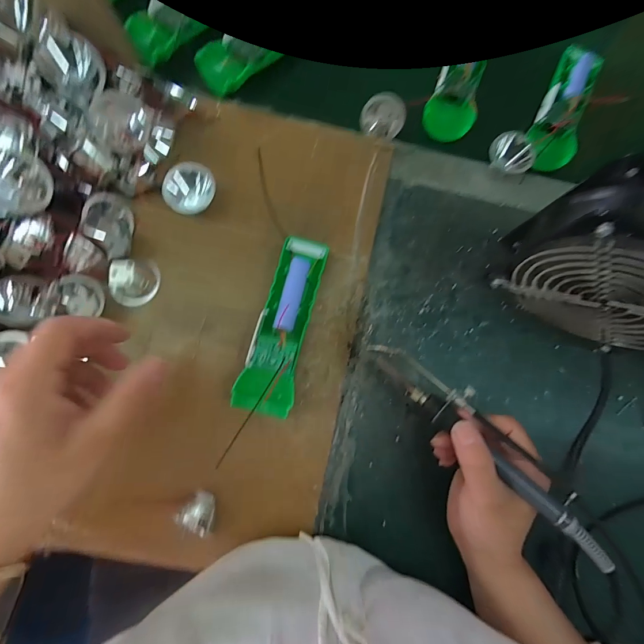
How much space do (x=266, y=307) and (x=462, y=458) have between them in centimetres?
19.5

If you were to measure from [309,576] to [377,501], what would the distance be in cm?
9.8

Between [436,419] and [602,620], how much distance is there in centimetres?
20.2

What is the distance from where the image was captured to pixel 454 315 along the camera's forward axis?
0.333 metres

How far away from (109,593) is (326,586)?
0.333 m

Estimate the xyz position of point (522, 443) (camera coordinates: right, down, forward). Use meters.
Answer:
(0.146, 0.088, 0.244)

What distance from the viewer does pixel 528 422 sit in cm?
32.1

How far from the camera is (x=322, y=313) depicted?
321mm

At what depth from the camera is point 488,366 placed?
1.084 ft

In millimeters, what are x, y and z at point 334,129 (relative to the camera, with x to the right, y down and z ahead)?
(13, -193, 338)

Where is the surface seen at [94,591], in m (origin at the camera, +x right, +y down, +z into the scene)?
(-0.256, 0.304, 0.380)

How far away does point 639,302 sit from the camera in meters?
0.238

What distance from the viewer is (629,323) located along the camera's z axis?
0.854 feet

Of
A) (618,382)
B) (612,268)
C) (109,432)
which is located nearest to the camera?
(109,432)

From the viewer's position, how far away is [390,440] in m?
0.316

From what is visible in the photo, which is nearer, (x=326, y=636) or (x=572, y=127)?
(x=326, y=636)

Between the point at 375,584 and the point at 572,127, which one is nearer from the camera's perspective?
the point at 375,584

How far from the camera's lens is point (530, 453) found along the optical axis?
241mm

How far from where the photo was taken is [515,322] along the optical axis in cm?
32.9

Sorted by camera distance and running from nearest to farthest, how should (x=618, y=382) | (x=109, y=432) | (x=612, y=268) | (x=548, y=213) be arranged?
(x=109, y=432) < (x=612, y=268) < (x=548, y=213) < (x=618, y=382)

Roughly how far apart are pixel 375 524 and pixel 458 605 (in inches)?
3.23

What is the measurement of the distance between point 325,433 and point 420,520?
112mm
